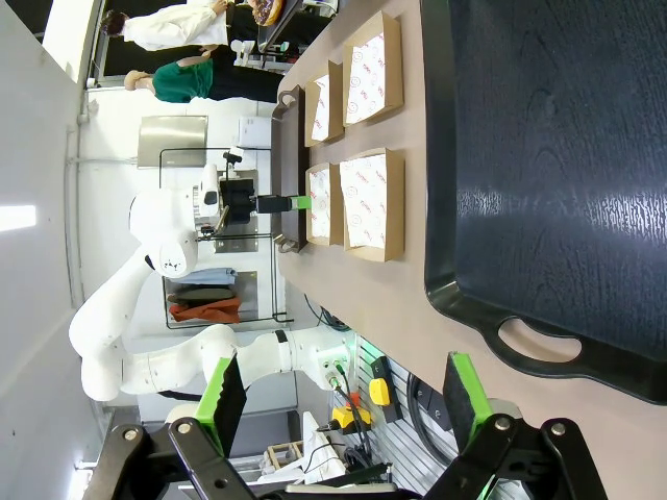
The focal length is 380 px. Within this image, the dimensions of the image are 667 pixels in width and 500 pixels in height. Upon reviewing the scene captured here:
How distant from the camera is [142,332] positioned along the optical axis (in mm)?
3829

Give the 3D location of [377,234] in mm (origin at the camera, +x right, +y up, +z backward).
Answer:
(51, 31, -492)

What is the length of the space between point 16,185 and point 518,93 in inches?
120.93

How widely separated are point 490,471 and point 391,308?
43.4 cm

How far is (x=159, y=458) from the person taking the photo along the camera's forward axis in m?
0.087

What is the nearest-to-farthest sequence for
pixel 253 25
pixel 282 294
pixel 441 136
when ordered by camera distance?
pixel 441 136 → pixel 253 25 → pixel 282 294

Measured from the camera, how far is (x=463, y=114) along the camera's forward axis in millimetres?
343

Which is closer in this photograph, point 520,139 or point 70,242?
point 520,139

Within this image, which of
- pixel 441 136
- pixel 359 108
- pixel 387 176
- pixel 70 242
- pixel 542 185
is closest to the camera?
pixel 542 185

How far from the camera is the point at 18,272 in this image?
82.87 inches

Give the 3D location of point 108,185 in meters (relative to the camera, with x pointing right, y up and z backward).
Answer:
(-2.437, 0.774, -3.458)

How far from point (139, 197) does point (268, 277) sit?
3677mm

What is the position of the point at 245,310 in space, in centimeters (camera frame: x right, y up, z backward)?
(-107.0, -60.0, -423.4)

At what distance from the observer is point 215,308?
3.984 metres

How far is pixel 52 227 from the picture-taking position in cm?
278.5

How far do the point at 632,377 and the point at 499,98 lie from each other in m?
0.249

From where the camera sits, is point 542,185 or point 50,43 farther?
point 50,43

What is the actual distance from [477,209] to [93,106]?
430.0cm

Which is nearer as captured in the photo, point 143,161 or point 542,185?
point 542,185

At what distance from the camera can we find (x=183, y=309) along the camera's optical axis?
12.701 feet

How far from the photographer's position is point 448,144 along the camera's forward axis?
361 millimetres

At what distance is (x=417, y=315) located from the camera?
44.8 centimetres

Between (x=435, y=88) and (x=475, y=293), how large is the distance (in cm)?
21.2
